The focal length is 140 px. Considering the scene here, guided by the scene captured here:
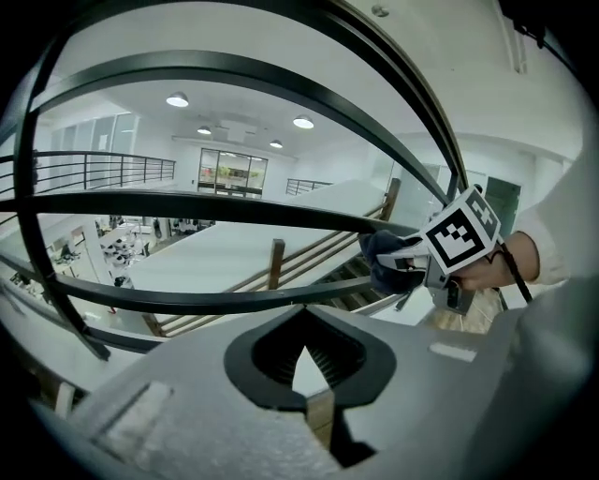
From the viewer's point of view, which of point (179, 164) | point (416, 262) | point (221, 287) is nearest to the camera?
point (416, 262)

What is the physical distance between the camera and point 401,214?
3.79m

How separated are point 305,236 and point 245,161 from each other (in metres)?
6.55

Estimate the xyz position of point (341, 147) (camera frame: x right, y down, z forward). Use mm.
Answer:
(1193, -2695, 3852)

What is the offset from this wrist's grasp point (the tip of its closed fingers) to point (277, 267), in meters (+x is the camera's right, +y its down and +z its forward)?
(-0.340, 0.380, 1.749)

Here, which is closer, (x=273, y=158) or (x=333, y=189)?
(x=333, y=189)

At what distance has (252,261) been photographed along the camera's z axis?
5.879ft

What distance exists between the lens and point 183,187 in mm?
5387

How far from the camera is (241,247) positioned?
1.68 meters

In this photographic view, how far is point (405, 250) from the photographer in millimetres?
194

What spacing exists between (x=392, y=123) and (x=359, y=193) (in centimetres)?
173.9

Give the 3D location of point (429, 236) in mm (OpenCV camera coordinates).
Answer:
(154, 2, 138)

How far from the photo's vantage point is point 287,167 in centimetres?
725.0

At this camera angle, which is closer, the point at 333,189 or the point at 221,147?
the point at 333,189

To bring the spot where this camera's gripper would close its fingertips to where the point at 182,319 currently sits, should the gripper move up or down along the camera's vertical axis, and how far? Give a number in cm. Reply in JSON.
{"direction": "down", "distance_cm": 125.1}

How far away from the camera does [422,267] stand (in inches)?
6.57

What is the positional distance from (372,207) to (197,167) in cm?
742.6

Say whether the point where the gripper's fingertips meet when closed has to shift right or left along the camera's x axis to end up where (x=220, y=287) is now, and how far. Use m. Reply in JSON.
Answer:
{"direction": "left", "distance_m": 1.138}

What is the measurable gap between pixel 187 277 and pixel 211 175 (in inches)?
253.07

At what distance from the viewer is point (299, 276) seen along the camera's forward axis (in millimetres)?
2144

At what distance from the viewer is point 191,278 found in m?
1.53

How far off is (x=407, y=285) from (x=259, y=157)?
8011 mm

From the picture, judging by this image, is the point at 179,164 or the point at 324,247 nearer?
the point at 324,247

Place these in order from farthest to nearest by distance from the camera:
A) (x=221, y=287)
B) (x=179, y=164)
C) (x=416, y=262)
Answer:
(x=179, y=164) → (x=221, y=287) → (x=416, y=262)

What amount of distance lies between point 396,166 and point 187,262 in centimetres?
534.1

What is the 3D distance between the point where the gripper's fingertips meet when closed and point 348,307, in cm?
206.3

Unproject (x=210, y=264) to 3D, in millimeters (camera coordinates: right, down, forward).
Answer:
(-1163, 371, 1584)
